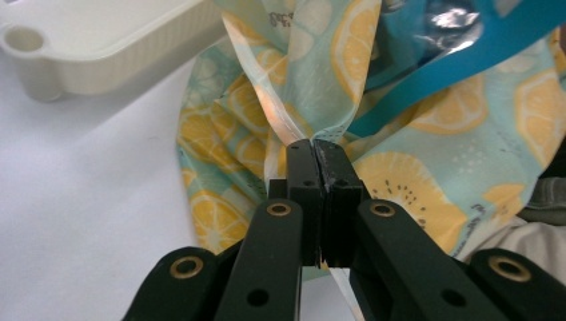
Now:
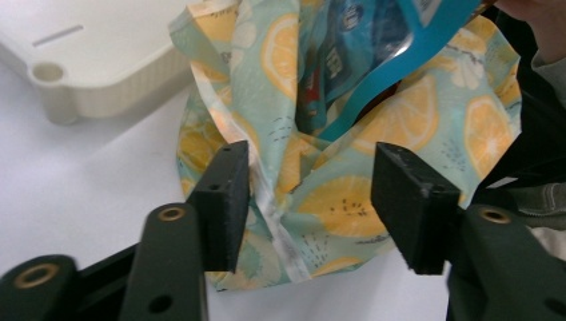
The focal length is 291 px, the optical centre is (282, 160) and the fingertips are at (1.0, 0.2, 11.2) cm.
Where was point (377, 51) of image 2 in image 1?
[429, 41]
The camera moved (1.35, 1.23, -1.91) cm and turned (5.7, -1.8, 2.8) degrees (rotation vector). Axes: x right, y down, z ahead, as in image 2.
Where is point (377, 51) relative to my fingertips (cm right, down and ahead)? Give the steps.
In image 1: (429, 41)
Lens distortion: small
Corrected for the turn = (429, 41) rotated by (-5.7, 1.8, -2.8) degrees = (430, 65)
Disparity in x = 430 − 377 = 53 px
Pixels from centre = 430 − 282 = 148 px
Depth = (focal length × move right − pixels from centre × move ahead) / disparity = (291 × 1.35 − 148 × (-1.91)) / 53 = (392.85 − (-282.68)) / 53 = 675.53 / 53 = 12.7 cm
Right of the camera = (x − centre x) × depth / focal length = (377 − 282) × 12.7 / 291 = 4.1 cm
Down from the camera = (y − centre y) × depth / focal length = (51 − 160) × 12.7 / 291 = -4.8 cm
Offset = (right, down, depth) − fingertips = (4.1, -4.8, 12.7) − (1.0, 0.2, 11.2) = (3.1, -5.0, 1.5) cm
Between the fingers? no
